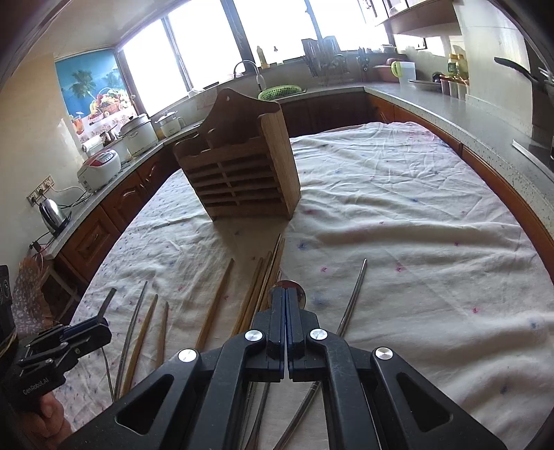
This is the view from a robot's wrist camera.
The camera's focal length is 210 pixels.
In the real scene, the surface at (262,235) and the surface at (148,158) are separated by 138 cm, point to point.
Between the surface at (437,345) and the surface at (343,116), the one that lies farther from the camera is the surface at (343,116).
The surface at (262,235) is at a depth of 27 cm.
